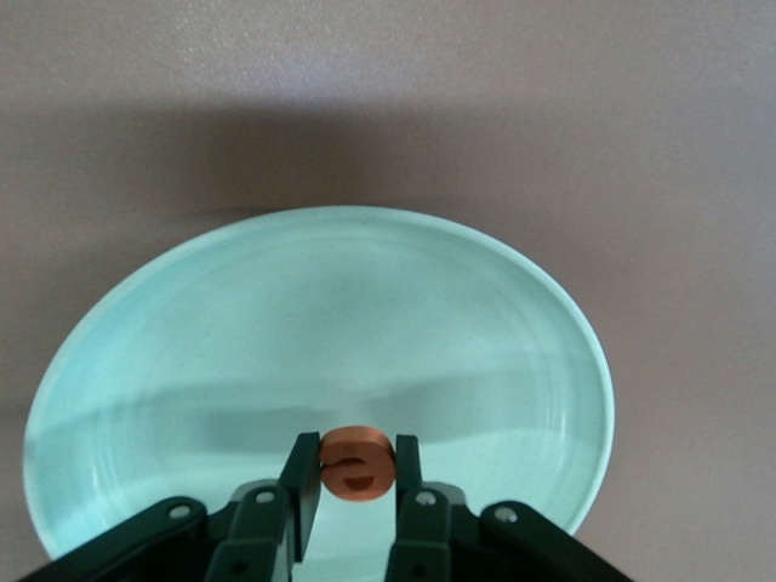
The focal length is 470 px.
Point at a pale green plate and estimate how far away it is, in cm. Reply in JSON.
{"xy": [284, 324], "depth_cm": 15.9}
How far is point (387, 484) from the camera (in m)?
0.151
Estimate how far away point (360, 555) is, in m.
0.203
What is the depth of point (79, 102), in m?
0.131
